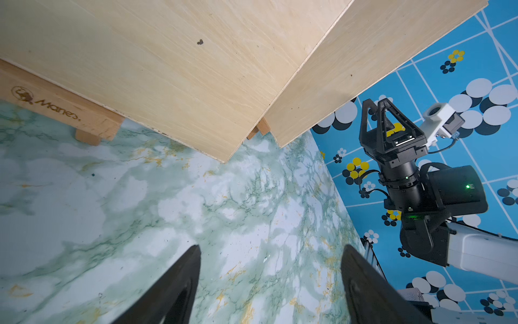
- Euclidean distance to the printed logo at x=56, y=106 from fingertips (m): 0.20
